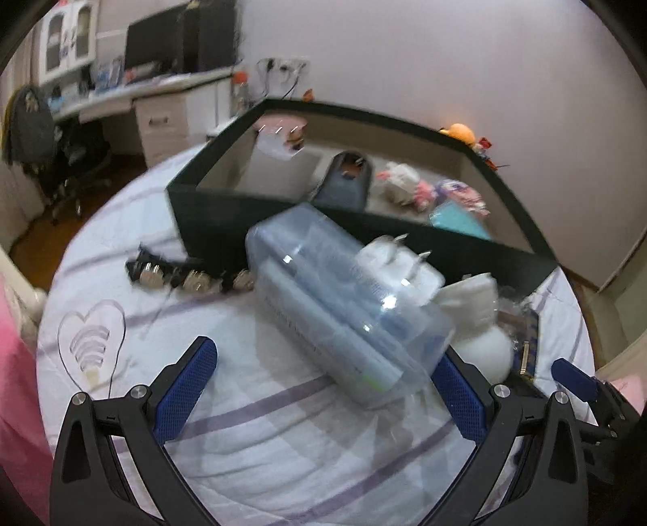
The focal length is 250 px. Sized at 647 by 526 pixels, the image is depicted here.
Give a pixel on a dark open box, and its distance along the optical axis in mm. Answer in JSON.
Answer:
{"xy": [227, 219], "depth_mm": 124}

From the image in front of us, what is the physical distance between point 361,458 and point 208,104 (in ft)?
4.11

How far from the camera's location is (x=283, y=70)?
3.290ft

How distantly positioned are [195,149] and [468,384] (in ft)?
1.09

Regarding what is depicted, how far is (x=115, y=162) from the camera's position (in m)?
1.51

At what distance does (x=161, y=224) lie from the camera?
165mm

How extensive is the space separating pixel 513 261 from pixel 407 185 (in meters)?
0.12

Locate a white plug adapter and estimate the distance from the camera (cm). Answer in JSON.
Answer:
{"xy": [388, 259], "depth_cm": 11.2}

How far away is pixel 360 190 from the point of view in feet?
0.67

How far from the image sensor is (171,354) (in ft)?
0.35

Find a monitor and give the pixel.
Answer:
(162,41)

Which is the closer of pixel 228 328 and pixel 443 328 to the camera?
pixel 443 328

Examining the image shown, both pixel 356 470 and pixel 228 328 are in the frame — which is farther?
pixel 228 328

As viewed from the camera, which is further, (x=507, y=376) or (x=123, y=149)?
(x=123, y=149)

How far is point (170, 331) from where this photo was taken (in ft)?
0.38

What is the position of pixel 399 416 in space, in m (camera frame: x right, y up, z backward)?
(0.042, -0.076, -0.105)

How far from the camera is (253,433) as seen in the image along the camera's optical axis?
9.2 cm

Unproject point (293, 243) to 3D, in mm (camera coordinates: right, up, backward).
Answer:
(-10, 9, -102)

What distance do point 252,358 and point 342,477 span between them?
0.07 metres

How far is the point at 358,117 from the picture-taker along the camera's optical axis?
0.28 metres

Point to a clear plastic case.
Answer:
(344, 308)
